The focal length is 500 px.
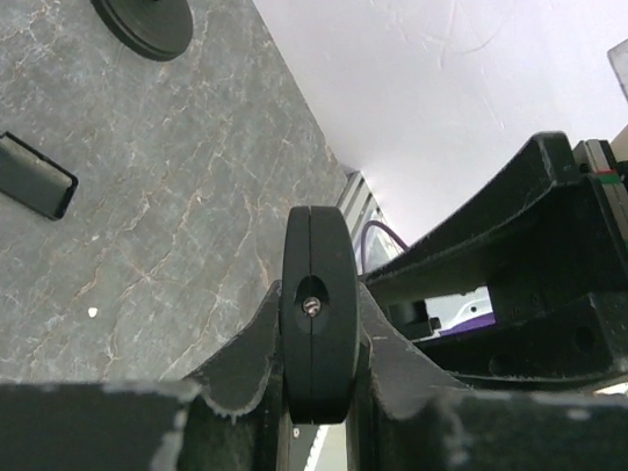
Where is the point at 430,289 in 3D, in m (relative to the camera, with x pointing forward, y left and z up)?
(0.207, -0.048, -0.022)

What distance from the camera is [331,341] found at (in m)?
0.081

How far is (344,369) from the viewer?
81 mm

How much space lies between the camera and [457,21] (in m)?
0.640

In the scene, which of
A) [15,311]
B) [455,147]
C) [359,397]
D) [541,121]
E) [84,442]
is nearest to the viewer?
[84,442]

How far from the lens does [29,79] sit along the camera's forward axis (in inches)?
14.14

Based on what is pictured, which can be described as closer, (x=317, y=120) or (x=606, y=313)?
(x=606, y=313)

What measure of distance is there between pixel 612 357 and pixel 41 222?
0.340 metres

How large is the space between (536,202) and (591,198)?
1.6cm

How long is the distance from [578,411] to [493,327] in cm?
14.3

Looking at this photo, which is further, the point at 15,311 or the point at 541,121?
the point at 541,121

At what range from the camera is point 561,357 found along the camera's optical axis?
14.6 centimetres

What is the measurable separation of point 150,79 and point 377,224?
453 mm

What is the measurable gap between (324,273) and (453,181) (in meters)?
0.724

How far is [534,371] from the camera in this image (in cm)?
15.4

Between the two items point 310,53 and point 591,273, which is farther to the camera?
point 310,53

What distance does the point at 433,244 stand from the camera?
7.53 inches

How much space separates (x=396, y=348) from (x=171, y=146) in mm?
411

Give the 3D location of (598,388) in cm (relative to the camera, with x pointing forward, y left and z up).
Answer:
(14.3, -8.3, -4.4)

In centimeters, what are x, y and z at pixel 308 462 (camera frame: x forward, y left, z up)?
(51.1, 0.6, -23.0)

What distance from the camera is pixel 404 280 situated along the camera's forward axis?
0.201m

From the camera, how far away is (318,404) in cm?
8.2

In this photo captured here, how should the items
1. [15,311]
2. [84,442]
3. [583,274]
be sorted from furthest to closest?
[15,311] > [583,274] > [84,442]
